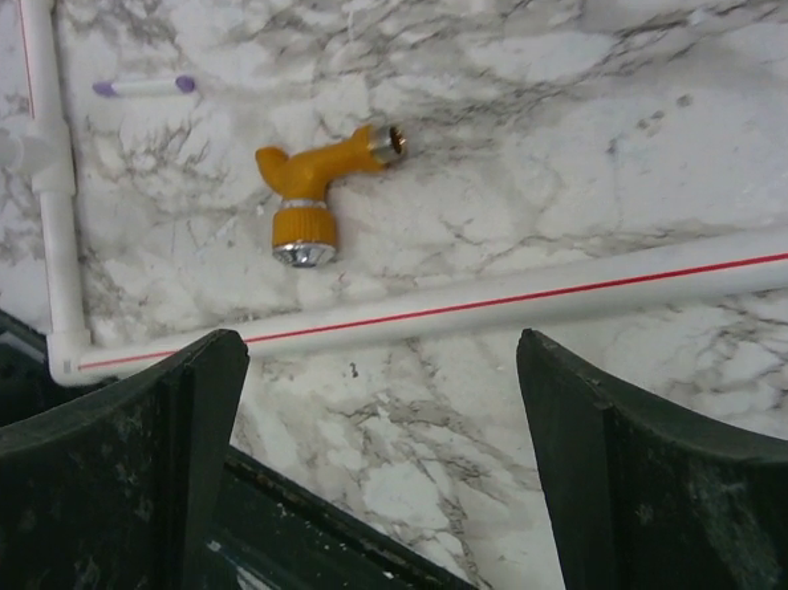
**Question:** Are my finger tips less than 13 inches off from the mustard-orange faucet at column 304, row 222?
**Answer:** yes

**Question:** Which way should I jog the tool to line it up with the white pipe at column 763, row 259, left or right?
**Answer:** Going by the photo, right.

**Question:** Suppose you drive the end effector forward by 1.1 inches. Would you still come up short of the white pipe at column 763, row 259?
**Answer:** yes

